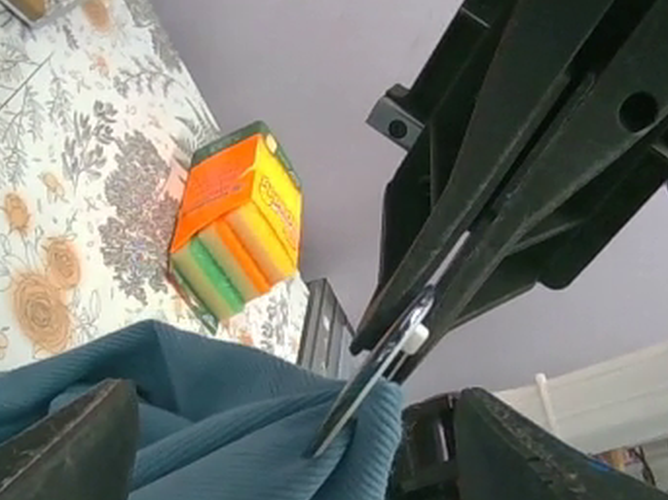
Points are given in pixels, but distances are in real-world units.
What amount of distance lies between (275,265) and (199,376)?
13.43 inches

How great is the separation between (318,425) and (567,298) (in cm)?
70.4

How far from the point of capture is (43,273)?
0.401 meters

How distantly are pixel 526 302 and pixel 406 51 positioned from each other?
0.307m

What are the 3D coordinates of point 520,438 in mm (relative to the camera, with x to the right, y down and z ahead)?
(27, 27, 110)

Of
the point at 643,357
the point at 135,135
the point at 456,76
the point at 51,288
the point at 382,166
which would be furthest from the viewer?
the point at 382,166

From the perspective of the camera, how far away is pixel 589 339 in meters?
0.841

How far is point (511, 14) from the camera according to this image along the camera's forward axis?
199 mm

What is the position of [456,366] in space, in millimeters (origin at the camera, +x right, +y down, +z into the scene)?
(144, 138, 899)

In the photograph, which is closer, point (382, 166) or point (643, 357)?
point (643, 357)

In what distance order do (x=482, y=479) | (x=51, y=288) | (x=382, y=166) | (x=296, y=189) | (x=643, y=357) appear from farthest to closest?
1. (x=382, y=166)
2. (x=296, y=189)
3. (x=643, y=357)
4. (x=51, y=288)
5. (x=482, y=479)

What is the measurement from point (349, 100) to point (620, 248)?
1.034 feet

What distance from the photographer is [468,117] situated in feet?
0.691

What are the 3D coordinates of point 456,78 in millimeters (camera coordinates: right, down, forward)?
(34, -47, 218)

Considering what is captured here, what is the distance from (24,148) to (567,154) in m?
0.341

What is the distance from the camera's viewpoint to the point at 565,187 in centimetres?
17.3

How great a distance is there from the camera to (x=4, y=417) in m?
0.245

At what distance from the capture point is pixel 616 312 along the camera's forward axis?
821mm

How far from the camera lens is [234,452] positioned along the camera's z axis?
179 mm

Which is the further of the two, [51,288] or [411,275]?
[51,288]

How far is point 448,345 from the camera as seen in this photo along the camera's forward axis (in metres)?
0.892

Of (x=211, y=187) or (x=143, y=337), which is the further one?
(x=211, y=187)

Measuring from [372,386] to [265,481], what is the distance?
33 mm
